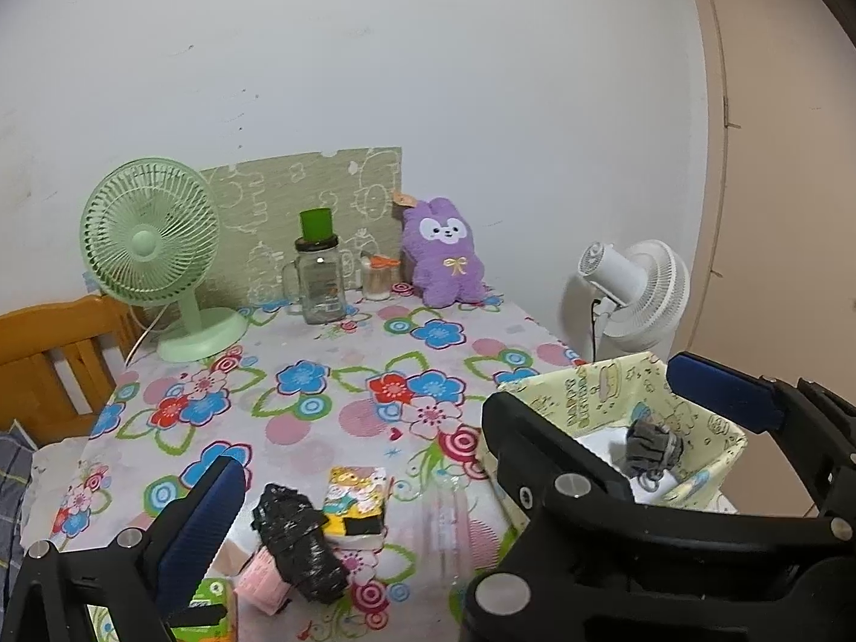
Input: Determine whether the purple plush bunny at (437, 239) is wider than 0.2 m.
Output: no
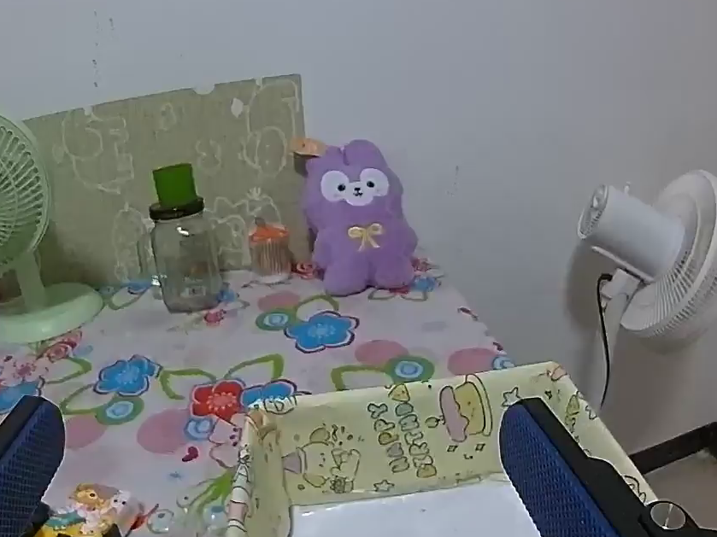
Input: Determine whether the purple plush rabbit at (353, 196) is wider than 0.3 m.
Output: no
